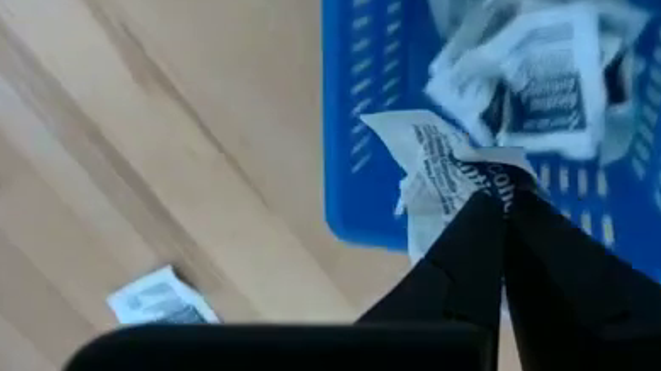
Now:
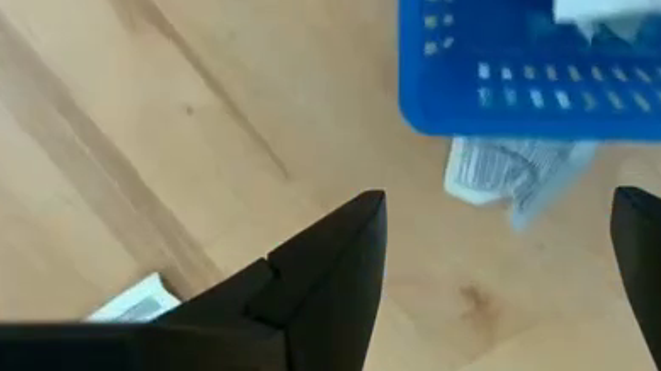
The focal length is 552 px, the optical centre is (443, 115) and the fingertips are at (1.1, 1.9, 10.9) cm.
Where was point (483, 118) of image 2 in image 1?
[394, 231]
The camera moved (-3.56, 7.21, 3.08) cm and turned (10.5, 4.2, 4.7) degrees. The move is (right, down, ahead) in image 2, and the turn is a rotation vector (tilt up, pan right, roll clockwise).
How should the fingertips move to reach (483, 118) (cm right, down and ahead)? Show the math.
Match in image 1: (394, 231)
Lens distortion: small
Without the rotation = (394, 231) rotated by (-10.5, -4.2, -4.7) degrees = (363, 349)
Shift in y = 349 - 118 = 231 px
Pixels from centre = 349 - 115 = 234 px
Depth = (focal length × move down - pixels from centre × move ahead) / shift = (552 × 7.21 - 234 × 3.08) / 231 = (3979.92 - 720.72) / 231 = 3259.2 / 231 = 14.1 cm
Right of the camera = (x - centre x) × depth / focal length = (483 - 443) × 14.1 / 552 = 1.0 cm
Down from the camera = (y - centre y) × depth / focal length = (118 - 115) × 14.1 / 552 = 0.1 cm
From the fingertips = (right, down, depth) - fingertips = (1.0, 0.1, 14.1) - (1.1, 1.9, 10.9) = (-0.1, -1.8, 3.2) cm
Would closing now pinch that exact spot? no
